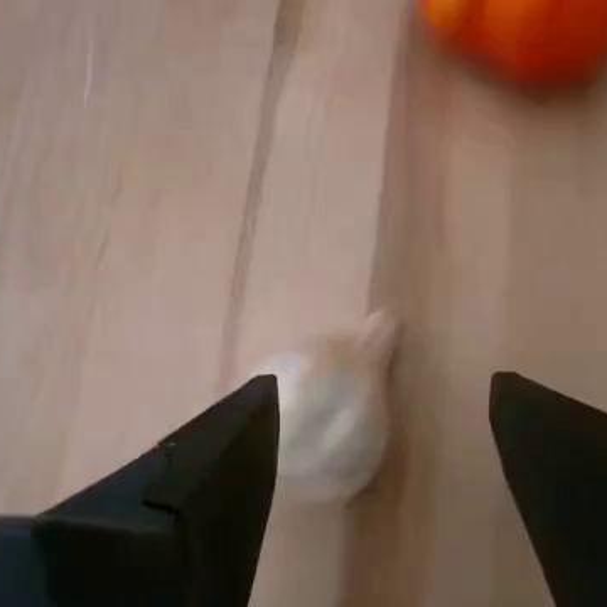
(1) Tell me the distance from the viewpoint to the whitish bulb near x=333, y=410.
Solution: Somewhere near 13.7 centimeters.
(2) In the wrist camera image, what side-to-side and up-down translation aligns the tool tip with the whitish bulb near x=333, y=410?
Solution: Shift 1.0 centimeters to the left and 1.5 centimeters down.
